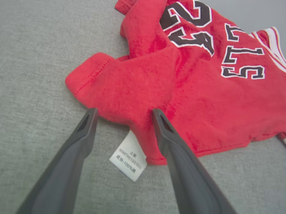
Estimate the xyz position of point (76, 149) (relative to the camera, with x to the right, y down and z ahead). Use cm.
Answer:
(-3.2, 2.0, 6.9)

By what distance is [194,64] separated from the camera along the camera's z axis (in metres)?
0.183

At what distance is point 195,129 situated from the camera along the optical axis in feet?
0.475

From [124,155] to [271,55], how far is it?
0.992ft

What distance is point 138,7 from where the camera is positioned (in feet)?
0.516

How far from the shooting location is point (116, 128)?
0.412 ft

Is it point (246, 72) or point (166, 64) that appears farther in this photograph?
point (246, 72)

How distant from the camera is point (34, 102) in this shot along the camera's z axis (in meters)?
0.112

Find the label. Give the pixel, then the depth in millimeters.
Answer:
(128,156), 120 millimeters

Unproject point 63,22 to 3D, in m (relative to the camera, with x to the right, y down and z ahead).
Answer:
(-0.100, -0.107, 0.170)

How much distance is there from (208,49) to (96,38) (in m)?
0.146

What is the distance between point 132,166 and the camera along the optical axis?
117mm

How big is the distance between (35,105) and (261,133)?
0.226 m

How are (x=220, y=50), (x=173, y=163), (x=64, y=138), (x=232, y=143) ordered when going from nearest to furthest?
(x=173, y=163) → (x=64, y=138) → (x=232, y=143) → (x=220, y=50)

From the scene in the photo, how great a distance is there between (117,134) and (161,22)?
0.177 m

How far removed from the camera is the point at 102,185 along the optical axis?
0.104 metres

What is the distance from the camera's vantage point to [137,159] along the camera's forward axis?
0.121 meters

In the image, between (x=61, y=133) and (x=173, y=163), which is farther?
(x=61, y=133)
